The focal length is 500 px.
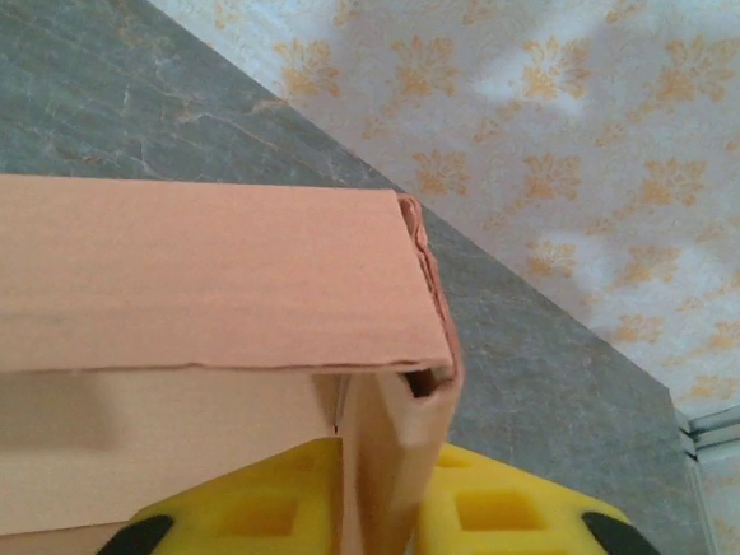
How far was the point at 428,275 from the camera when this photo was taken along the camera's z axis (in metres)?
0.074

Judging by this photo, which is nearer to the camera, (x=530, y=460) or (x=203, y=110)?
(x=203, y=110)

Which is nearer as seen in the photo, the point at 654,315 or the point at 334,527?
the point at 334,527

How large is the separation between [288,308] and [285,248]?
1.2 cm

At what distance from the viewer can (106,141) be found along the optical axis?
0.295 metres

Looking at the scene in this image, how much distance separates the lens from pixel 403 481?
0.214ft

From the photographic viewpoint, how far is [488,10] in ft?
1.112

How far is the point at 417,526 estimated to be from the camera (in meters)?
0.067

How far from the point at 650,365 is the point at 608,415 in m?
0.135

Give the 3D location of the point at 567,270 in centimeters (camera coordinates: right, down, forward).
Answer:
(19.7, -0.7, 49.3)

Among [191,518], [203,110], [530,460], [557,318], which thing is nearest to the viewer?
[191,518]

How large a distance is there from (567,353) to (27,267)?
1.641 ft

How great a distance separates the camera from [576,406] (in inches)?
17.95

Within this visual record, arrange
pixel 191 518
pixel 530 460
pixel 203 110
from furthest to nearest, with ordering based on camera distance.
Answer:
pixel 530 460 > pixel 203 110 > pixel 191 518

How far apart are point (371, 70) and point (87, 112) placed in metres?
0.202

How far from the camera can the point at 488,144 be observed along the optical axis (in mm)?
411

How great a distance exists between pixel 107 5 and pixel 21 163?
0.161m

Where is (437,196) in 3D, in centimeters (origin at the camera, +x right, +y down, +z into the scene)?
(6.2, -7.5, 45.8)

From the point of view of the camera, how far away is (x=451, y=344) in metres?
0.064

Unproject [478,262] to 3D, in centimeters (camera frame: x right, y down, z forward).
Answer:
(10.3, -1.4, 47.5)

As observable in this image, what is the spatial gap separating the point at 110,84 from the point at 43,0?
7.0 cm

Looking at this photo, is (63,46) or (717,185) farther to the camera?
(717,185)

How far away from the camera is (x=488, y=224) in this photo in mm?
471
